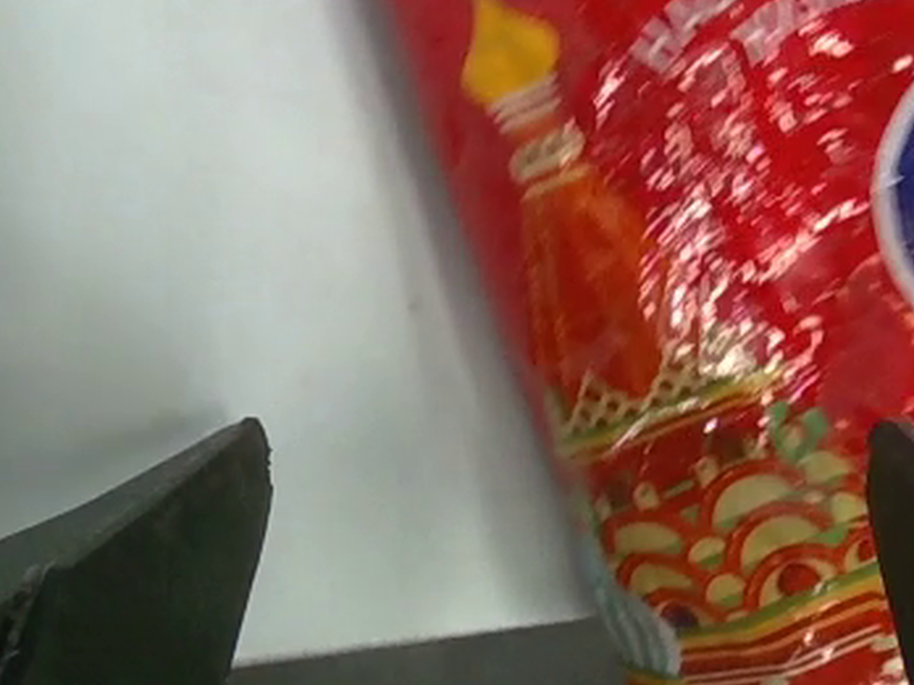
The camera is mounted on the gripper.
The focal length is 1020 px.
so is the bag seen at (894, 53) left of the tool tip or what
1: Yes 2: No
2
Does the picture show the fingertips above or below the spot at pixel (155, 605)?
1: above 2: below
1
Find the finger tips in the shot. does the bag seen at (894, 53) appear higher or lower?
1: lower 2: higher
2
